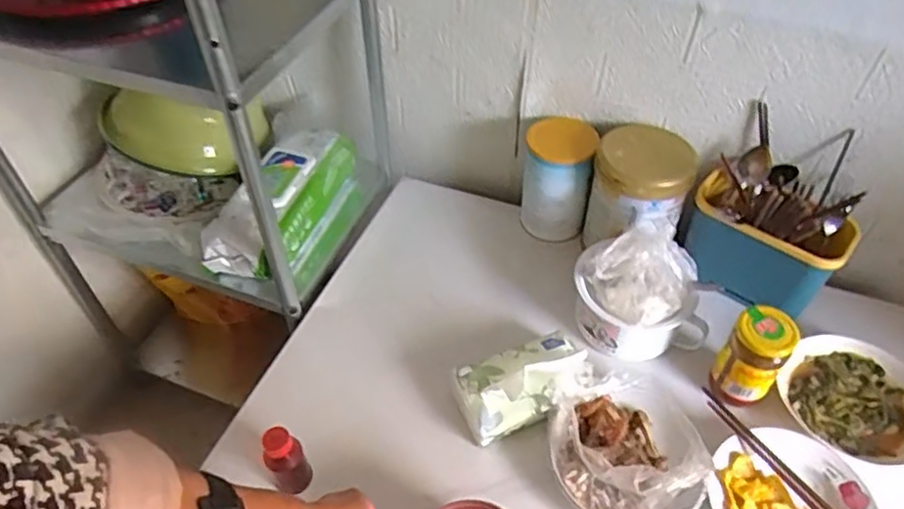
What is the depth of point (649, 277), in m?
0.75
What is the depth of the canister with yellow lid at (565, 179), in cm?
93.8
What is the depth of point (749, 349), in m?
0.70
